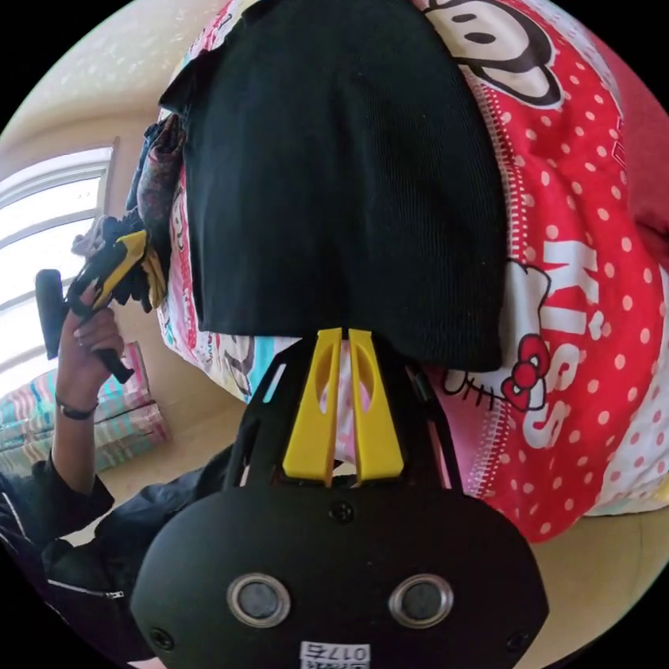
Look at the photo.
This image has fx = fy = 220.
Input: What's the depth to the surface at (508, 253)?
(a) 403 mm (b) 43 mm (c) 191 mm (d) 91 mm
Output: d
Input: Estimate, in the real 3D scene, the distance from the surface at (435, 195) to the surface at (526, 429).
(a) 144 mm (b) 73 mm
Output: a
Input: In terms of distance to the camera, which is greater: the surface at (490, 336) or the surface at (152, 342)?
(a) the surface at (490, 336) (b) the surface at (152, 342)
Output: b
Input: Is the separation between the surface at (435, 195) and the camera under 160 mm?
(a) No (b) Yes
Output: b
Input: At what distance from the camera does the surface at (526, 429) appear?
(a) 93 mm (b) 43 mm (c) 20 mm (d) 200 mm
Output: a
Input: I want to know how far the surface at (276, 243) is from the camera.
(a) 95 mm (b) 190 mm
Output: b
